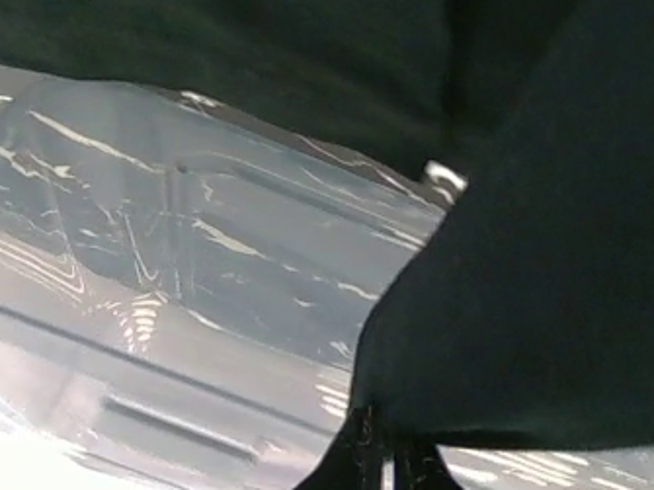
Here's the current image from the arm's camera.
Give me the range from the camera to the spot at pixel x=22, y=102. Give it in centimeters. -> 27.2 centimeters.
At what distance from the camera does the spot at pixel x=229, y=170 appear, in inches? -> 10.4 inches.
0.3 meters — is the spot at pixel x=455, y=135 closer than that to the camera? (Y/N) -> Y.
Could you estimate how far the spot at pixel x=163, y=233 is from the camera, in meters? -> 0.336 meters.
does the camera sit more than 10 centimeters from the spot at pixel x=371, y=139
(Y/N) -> Y.
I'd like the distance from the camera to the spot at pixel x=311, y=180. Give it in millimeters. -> 249 millimeters.
